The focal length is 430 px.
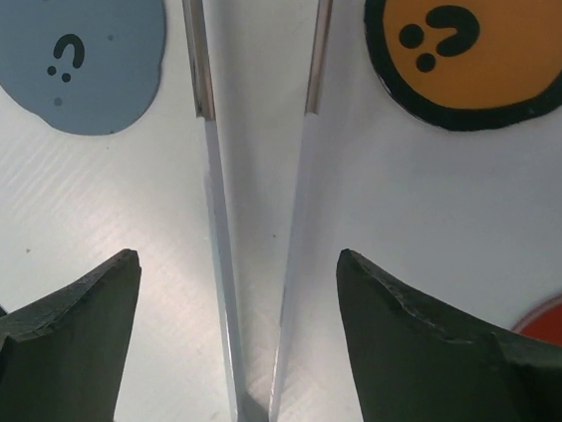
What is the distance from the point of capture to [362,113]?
184 mm

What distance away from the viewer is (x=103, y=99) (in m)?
0.184

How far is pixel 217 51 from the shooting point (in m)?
0.182

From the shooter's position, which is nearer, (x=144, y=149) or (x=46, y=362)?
(x=46, y=362)

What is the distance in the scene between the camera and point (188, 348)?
197 mm

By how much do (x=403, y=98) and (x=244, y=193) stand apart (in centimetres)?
7.7

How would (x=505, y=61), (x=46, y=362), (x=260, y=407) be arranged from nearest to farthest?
(x=46, y=362) → (x=505, y=61) → (x=260, y=407)

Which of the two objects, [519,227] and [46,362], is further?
[519,227]

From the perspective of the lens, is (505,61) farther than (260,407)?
No

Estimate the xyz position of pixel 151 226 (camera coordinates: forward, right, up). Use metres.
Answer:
(0.191, -0.059, -0.007)

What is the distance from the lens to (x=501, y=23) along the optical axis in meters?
0.178

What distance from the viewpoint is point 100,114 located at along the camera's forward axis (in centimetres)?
18.5

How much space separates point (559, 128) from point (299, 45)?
0.111m

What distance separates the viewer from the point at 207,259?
0.631 feet

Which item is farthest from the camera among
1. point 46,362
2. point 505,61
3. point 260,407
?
point 260,407

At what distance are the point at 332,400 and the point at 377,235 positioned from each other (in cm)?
7.8

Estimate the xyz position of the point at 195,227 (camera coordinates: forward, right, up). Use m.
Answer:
(0.191, -0.039, -0.008)

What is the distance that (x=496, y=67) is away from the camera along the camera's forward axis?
0.590 feet

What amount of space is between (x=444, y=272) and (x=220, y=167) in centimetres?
10.7

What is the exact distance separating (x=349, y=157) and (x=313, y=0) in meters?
0.066

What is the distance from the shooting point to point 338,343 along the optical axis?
0.195m

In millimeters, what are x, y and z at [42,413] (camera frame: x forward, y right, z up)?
(72, -42, -36)

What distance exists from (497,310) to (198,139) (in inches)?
5.85
